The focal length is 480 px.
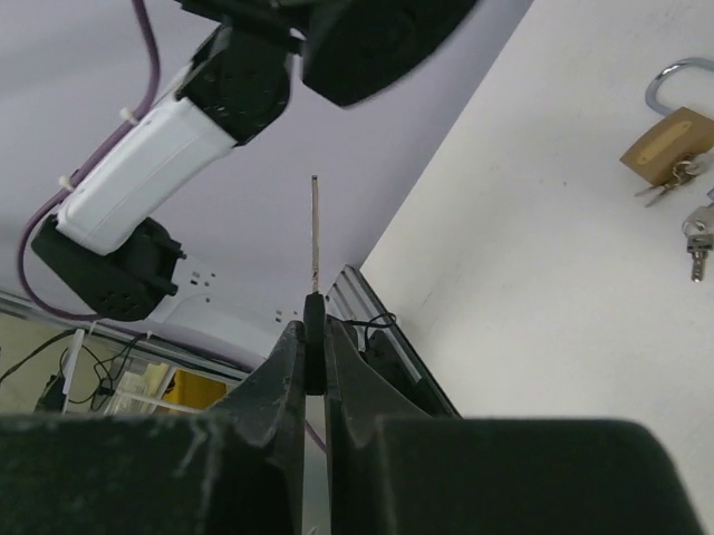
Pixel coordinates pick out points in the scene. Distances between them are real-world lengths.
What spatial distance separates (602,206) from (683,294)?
12.9cm

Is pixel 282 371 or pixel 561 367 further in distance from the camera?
pixel 561 367

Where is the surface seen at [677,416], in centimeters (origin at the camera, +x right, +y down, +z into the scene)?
(23.8, 11.1, 37.3)

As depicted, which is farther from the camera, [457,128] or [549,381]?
[457,128]

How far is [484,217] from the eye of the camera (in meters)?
0.644

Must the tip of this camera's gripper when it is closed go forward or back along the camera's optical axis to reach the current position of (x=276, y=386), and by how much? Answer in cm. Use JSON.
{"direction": "back", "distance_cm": 5.8}

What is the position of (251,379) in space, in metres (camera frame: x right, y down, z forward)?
(-0.021, 0.022, 0.094)

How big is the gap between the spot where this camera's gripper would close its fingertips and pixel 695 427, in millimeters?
345

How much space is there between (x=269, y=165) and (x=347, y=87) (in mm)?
672

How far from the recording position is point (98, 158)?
16.52 inches

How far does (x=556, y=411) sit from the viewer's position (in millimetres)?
452

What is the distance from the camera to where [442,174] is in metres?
0.770

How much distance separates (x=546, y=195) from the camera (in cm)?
57.2

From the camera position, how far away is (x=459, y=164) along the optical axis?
743 millimetres

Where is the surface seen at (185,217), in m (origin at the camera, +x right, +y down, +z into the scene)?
(-0.289, -0.083, 0.790)

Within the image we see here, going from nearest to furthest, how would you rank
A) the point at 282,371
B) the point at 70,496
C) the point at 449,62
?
the point at 70,496
the point at 282,371
the point at 449,62

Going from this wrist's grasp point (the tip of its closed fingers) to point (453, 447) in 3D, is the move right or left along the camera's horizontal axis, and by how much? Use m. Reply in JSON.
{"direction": "right", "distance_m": 0.019}

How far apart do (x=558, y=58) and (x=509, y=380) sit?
0.430m

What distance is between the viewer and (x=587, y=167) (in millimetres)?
538

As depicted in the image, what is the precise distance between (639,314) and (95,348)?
31.53 inches

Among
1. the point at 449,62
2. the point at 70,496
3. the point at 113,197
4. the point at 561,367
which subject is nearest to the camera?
the point at 70,496

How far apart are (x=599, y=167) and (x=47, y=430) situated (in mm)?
575

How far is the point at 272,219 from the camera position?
0.836m

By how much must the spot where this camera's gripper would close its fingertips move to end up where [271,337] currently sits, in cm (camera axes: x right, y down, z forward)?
(-8.6, 6.1, 39.8)

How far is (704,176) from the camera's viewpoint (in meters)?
0.430

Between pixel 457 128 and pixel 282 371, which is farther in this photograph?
pixel 457 128

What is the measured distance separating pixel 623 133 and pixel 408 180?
411 mm
